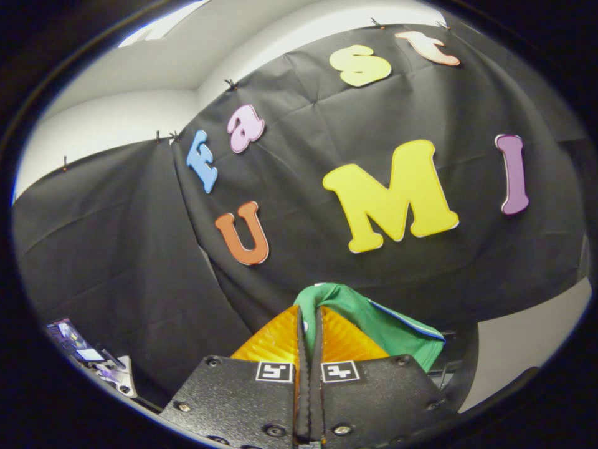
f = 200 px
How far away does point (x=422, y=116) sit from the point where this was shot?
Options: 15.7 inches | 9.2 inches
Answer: 15.7 inches
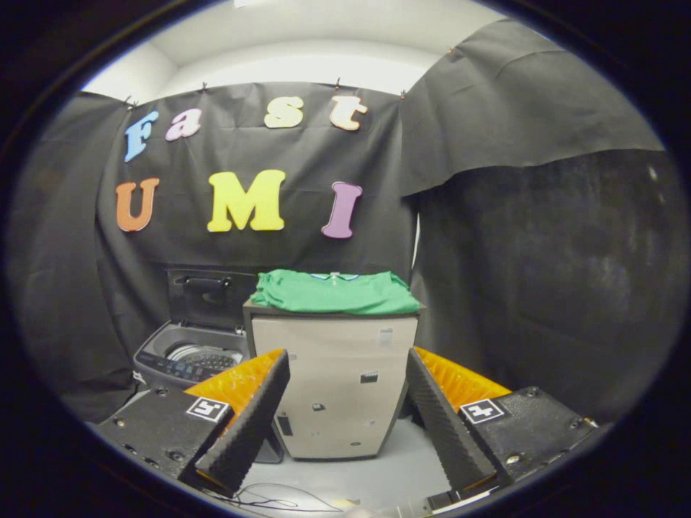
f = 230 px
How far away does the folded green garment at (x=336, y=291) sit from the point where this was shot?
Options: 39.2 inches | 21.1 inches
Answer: 21.1 inches
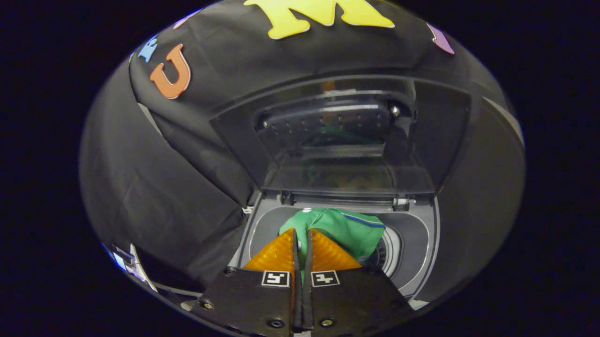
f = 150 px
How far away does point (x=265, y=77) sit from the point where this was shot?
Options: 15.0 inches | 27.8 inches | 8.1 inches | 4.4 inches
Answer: 15.0 inches
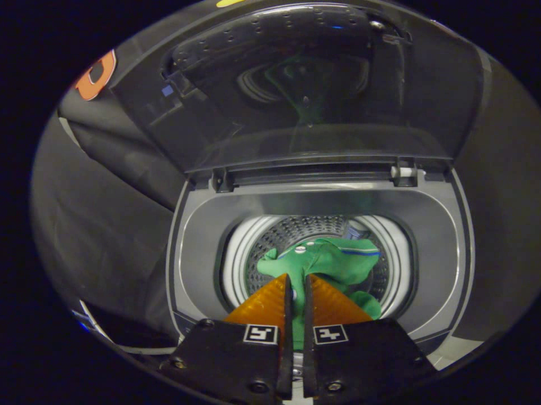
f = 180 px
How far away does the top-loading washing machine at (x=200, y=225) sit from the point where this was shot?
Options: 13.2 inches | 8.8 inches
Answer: 8.8 inches
